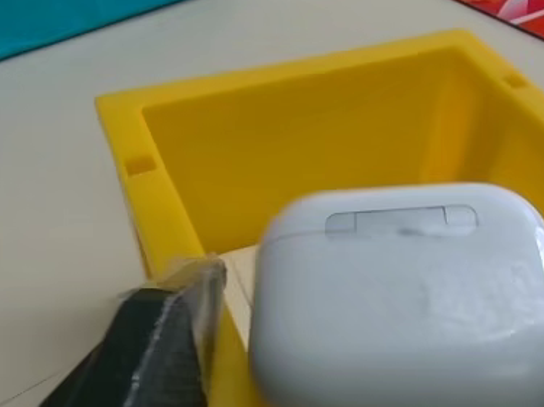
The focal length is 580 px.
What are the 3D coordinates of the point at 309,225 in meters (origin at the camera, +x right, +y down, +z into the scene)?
(0.006, 0.004, 0.095)

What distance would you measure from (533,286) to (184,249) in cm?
7.2

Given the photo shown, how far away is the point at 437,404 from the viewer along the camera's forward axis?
76 millimetres

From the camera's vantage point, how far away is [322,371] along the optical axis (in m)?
0.079

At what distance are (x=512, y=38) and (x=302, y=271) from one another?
0.324 metres

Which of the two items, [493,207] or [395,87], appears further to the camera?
[395,87]

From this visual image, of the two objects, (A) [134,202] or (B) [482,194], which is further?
(A) [134,202]

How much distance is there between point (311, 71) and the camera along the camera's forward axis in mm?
176

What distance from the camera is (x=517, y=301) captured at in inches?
3.12

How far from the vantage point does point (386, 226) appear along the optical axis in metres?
0.092

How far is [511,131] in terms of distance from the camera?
16.4 cm

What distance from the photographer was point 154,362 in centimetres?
6.7

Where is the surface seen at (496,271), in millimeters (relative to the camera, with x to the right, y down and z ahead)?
(34, 10, 83)

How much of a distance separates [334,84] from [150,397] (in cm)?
13.4

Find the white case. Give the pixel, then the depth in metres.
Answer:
(414, 310), 0.081 metres

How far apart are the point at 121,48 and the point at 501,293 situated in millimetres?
316

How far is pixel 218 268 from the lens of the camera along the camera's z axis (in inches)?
4.02
